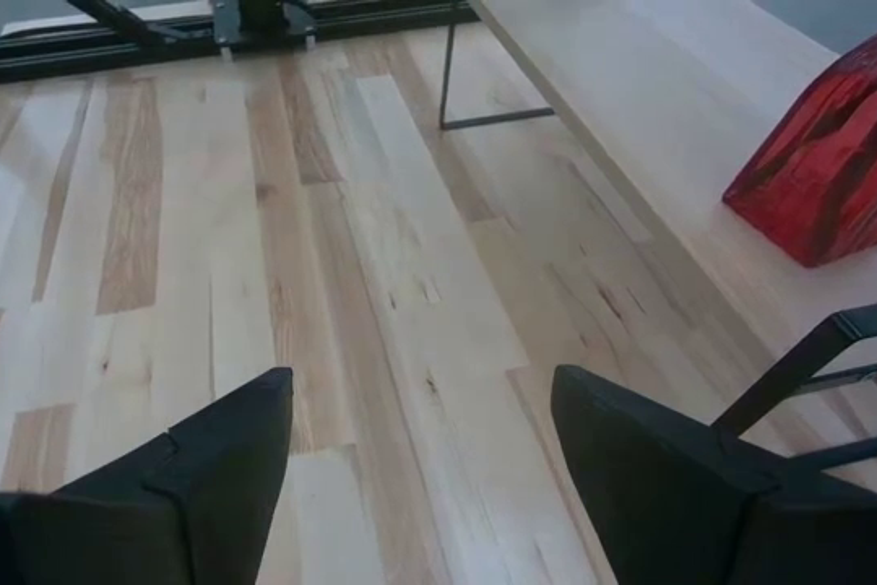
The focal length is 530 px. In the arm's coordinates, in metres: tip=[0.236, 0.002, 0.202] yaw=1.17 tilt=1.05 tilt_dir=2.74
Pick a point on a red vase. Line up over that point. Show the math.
Red vase: at (824, 155)
Where the gripper would land: below the image
Gap right in the image ≈ 0.172 m
Gap up in the image ≈ 0.123 m
Image right, in the arm's axes = (cos(yaw), sin(yaw)) = (cos(1.17), sin(1.17)) = (0.390, 0.921)
Image up, in the arm's axes = (-sin(yaw), cos(yaw)) = (-0.921, 0.390)
Move = gap right × image right + gap up × image up = 0.172 × (0.390, 0.921) + 0.123 × (-0.921, 0.390) = (-0.046, 0.206) m
New position = tip + move = (0.236, 0.002) + (-0.046, 0.206) = (0.190, 0.208) m
Distance to move = √((-0.046)² + 0.206²) = 0.211 m
Lined up already (within 0.02 m)? 0.211 ≥ 0.02, so no
